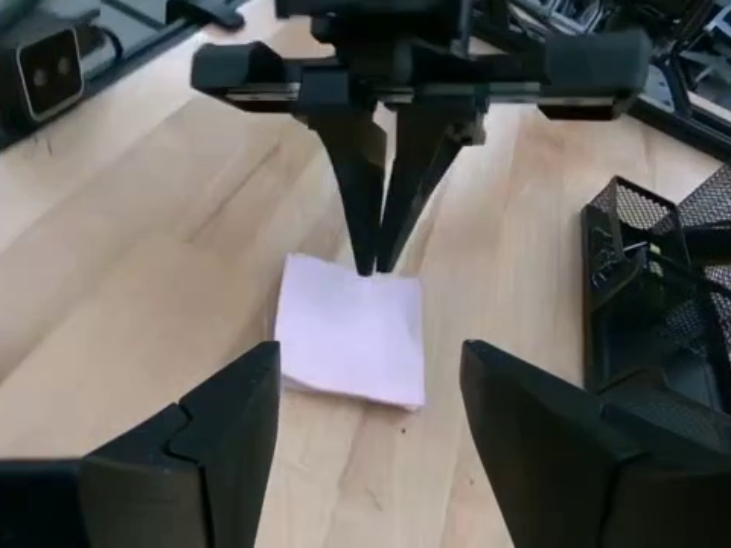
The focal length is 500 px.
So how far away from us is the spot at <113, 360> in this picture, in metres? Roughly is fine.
0.20
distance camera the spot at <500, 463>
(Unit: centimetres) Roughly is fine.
9
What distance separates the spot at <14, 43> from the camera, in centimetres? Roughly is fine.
22
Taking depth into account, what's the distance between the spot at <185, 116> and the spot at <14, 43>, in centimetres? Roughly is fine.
11
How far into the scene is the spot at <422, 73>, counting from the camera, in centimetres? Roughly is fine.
19
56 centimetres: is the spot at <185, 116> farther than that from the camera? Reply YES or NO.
NO.
